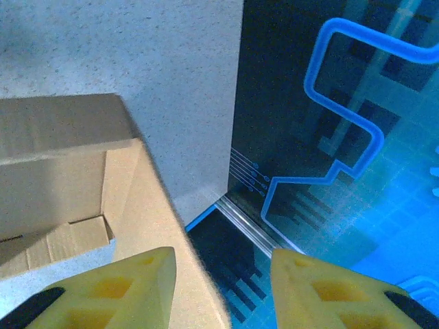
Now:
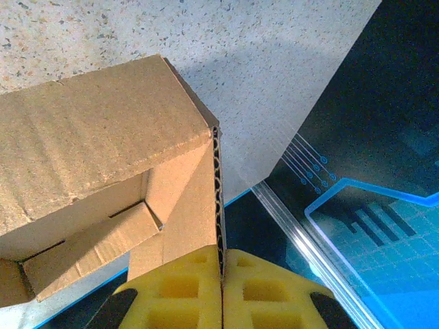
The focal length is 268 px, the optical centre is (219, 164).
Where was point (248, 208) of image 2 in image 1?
[217, 224]
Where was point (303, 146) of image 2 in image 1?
[239, 158]
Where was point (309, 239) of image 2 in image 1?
[272, 241]
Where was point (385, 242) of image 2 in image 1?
[319, 225]
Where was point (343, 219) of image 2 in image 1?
[287, 214]
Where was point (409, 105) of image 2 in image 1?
[285, 107]
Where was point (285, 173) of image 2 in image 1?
[238, 185]
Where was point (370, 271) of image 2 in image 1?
[322, 255]
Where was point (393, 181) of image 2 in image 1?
[302, 170]
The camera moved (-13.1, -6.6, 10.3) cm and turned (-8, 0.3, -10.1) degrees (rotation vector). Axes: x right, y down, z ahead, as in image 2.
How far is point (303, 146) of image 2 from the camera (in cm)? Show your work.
Match in image 1: (239, 158)
Lens distortion: small
Without the rotation = (239, 158) rotated by (8, -0.3, 10.1) degrees = (242, 124)
Parallax in x = 242 - 303 = -61 px
Pixels from centre = 242 - 219 = 23 px
Depth = (focal length * move right - pixels from centre * move ahead) / parallax = (268 * (-13.1) - 23 * 10.3) / (-61) = (-3510.8 - 236.9) / (-61) = -3747.7 / (-61) = 61.4 cm
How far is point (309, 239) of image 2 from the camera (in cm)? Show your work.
Match in image 1: (272, 241)
Lens distortion: small
Without the rotation = (272, 241) rotated by (8, -0.3, 10.1) degrees = (258, 210)
Parallax in x = 258 - 309 = -51 px
Pixels from centre = 258 - 219 = 39 px
Depth = (focal length * move right - pixels from centre * move ahead) / parallax = (268 * (-13.1) - 39 * 10.3) / (-51) = (-3510.8 - 401.7) / (-51) = -3912.5 / (-51) = 76.7 cm
